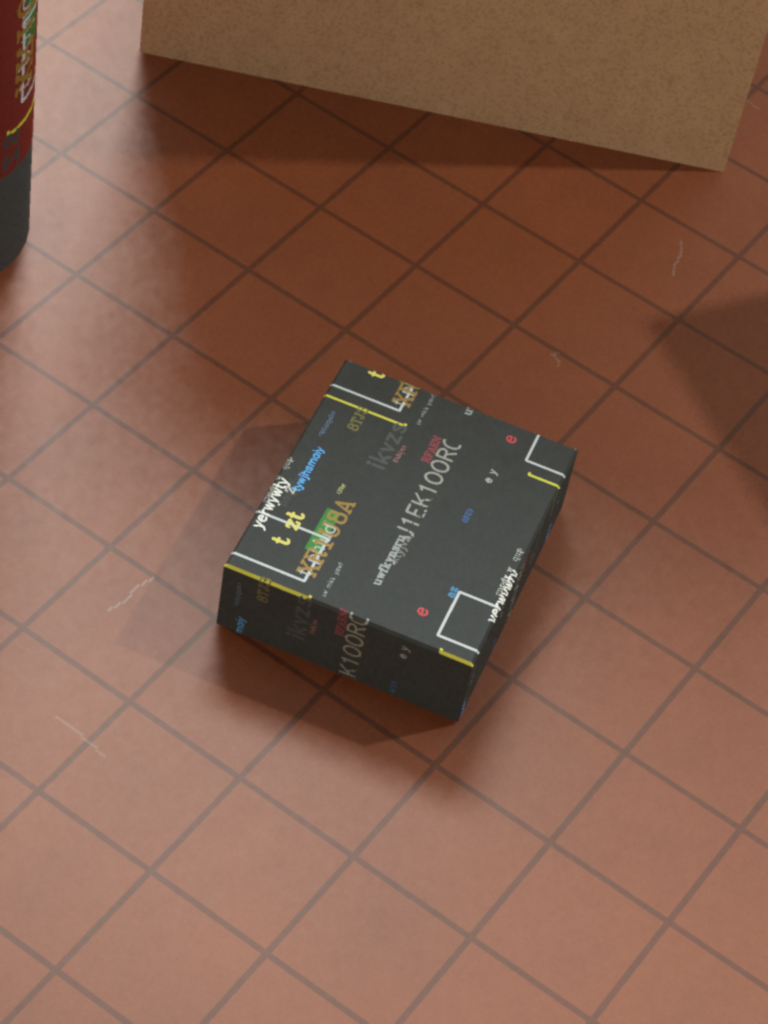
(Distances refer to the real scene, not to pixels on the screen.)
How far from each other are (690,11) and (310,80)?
0.131 meters

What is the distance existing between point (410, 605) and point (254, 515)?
5.1 centimetres

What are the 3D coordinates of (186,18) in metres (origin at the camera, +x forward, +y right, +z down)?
(0.883, -0.065, -0.163)

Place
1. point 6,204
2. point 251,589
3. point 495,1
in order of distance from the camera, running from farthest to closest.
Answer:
point 495,1, point 6,204, point 251,589

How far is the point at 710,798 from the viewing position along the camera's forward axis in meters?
0.735

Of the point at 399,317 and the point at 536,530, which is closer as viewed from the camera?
the point at 536,530

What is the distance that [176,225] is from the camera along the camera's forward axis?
0.848 metres

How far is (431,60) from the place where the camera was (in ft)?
2.888

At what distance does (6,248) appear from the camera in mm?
820

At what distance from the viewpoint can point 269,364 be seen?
32.10 inches

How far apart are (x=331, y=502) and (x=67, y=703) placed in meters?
0.092

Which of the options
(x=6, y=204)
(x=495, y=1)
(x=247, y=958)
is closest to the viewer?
(x=247, y=958)

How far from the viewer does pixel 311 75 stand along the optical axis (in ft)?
2.931

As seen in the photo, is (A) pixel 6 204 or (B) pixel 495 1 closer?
(A) pixel 6 204

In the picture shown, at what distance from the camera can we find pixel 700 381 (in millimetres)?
834

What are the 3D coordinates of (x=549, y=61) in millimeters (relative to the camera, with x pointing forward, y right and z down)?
(873, 54, -147)

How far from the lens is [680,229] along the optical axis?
877mm

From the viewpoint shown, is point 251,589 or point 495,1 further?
point 495,1

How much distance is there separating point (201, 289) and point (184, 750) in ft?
0.566

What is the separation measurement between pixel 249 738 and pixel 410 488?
3.37 inches

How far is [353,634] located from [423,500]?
0.048m

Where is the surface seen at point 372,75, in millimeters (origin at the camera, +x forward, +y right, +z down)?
(889, -4, -145)

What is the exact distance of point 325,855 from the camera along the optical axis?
707 millimetres
